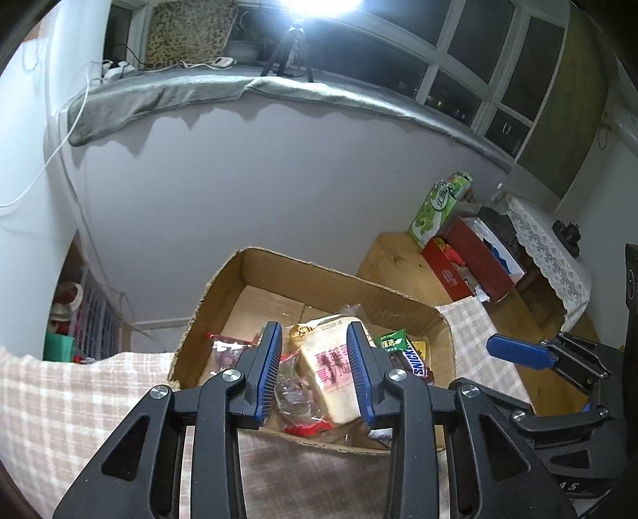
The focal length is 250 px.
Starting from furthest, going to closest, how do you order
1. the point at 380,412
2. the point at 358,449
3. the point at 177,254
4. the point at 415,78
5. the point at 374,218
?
the point at 415,78 → the point at 374,218 → the point at 177,254 → the point at 358,449 → the point at 380,412

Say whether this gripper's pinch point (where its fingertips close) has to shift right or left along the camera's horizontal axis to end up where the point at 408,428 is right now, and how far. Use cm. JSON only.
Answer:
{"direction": "right", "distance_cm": 2.6}

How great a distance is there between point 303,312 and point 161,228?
0.480 metres

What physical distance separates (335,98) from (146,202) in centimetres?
49.0

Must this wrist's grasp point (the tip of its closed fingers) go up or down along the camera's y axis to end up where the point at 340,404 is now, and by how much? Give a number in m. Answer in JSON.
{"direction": "down", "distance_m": 0.088}

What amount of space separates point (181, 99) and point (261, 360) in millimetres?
485

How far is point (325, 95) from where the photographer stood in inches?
16.87

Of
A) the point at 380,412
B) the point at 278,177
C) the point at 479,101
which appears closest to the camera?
the point at 380,412

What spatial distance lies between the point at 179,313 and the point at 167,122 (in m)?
0.699

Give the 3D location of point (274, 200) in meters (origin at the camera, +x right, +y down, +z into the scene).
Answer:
(-0.103, -0.166, 0.608)

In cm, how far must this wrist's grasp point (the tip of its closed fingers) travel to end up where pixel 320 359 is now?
9.9

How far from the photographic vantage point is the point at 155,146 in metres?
0.385

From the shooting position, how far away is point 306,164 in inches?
21.94

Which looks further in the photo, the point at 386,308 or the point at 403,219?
the point at 403,219

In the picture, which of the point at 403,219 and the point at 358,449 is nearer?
the point at 358,449

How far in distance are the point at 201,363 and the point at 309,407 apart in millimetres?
112

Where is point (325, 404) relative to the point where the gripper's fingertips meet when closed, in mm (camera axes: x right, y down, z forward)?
(10, 87, 61)

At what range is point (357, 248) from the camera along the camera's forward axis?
88.5cm

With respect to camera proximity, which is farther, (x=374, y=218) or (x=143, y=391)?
(x=374, y=218)

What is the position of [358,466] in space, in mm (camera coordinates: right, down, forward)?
(44, 202, 184)

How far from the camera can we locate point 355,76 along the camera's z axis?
1.020 meters

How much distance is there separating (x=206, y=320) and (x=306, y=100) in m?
0.457

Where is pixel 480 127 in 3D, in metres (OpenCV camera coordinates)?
(1.342, -1.113, 1.416)

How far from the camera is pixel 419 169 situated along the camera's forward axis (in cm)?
67.7

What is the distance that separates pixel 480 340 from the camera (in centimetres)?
32.5

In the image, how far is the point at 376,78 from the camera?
1.053 meters

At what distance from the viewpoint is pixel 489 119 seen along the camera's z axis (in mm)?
1337
